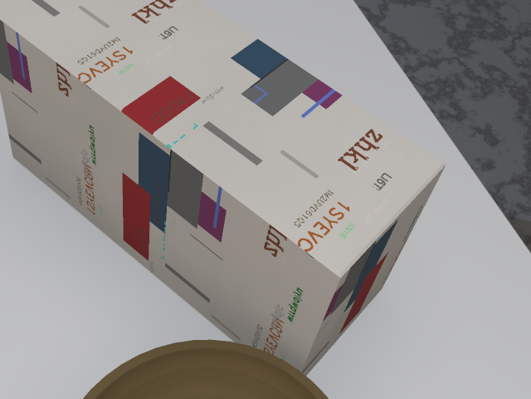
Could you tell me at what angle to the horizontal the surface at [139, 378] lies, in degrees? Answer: 59
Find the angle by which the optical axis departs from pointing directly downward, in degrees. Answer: 38
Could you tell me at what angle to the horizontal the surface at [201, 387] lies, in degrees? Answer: 42
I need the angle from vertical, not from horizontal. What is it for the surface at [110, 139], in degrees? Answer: 0
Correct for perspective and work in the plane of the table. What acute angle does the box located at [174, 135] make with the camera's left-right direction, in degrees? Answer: 39
